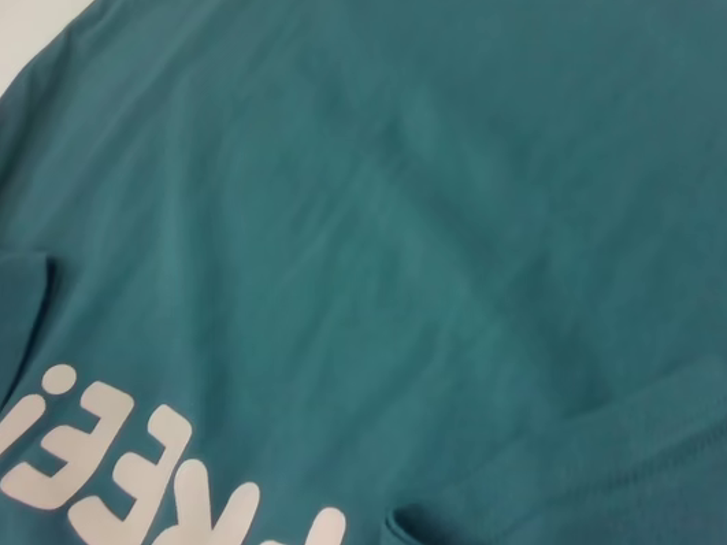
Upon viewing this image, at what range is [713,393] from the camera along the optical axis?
0.23 m

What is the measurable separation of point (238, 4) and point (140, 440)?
25.7cm

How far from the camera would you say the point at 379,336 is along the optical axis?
28.5 centimetres

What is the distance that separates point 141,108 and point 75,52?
0.318 ft

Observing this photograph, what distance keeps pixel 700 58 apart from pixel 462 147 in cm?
8.8

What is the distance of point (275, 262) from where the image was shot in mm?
330

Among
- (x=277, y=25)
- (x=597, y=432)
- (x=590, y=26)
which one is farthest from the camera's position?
(x=277, y=25)

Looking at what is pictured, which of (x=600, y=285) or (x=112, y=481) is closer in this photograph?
(x=600, y=285)

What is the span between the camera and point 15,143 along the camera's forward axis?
469mm

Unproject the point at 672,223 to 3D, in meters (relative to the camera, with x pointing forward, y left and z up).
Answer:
(0.261, -0.096, 0.015)

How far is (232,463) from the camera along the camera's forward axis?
28.3 cm

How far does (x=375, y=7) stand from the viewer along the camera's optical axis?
0.40 metres

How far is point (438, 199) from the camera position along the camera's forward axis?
1.017 feet

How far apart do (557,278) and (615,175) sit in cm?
4.4

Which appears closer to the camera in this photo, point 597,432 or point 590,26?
point 597,432

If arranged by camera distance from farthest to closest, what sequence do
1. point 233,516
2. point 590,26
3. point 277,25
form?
point 277,25
point 590,26
point 233,516

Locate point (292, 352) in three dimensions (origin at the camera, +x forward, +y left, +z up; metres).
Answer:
(0.299, 0.026, -0.029)

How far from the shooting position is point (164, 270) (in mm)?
356

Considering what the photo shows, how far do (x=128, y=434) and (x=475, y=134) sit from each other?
17.4 cm

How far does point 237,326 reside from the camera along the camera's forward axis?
318mm

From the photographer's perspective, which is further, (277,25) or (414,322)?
(277,25)

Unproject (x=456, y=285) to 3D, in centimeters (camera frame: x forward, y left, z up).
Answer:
(28.3, -3.2, -0.4)

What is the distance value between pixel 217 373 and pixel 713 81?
20.3cm
